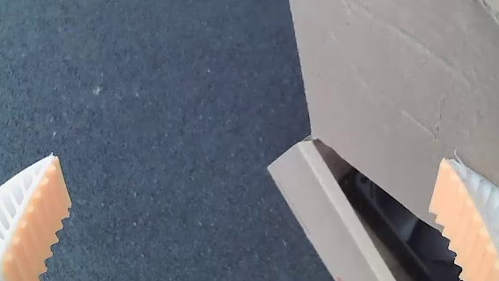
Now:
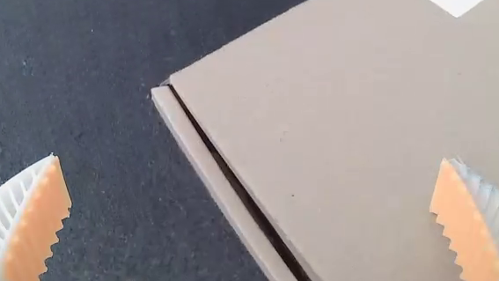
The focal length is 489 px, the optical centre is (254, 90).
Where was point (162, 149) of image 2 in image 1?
[272, 193]
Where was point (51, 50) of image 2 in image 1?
[168, 89]
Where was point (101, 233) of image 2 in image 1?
[205, 267]
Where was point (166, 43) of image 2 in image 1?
[281, 97]
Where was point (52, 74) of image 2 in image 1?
[168, 112]
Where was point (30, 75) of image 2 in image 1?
[144, 110]
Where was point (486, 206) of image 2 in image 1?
on the gripper
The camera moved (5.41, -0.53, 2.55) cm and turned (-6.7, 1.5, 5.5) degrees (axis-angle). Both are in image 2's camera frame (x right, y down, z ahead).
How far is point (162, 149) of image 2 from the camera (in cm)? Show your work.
In image 1: (272, 193)
Lens distortion: small
With the camera's turn undone = (272, 193) rotated by (6.7, -1.5, -5.5) degrees = (266, 133)
Shift in x = 266 − 162 = 104 px
Pixels from centre = 266 − 254 = 12 px
Depth = (focal length × move right − pixels from centre × move ahead) / shift = (489 × 5.41 − 12 × 2.55) / 104 = (2645.49 − 30.6) / 104 = 2614.89 / 104 = 25.1 cm
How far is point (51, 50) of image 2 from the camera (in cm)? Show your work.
In image 1: (168, 89)
Lens distortion: too large to triangulate
Depth ≈ 24.6 cm
